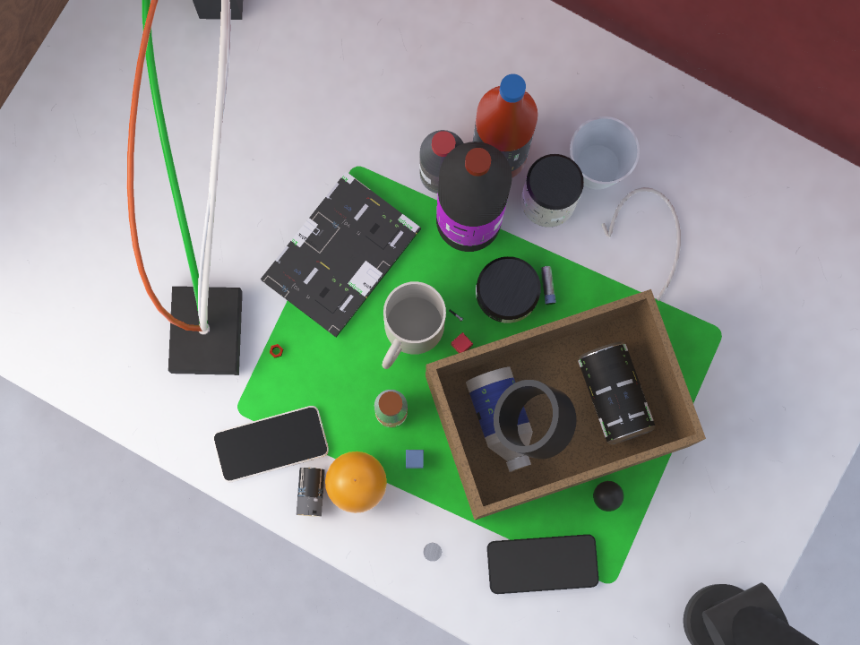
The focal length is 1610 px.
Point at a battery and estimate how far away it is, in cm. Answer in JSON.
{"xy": [310, 492], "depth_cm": 207.1}
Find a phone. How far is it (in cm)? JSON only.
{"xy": [270, 443], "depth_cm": 210.5}
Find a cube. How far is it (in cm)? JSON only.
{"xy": [414, 459], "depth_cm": 208.9}
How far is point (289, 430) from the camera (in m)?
2.108
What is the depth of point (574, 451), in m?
2.113
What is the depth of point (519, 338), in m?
2.018
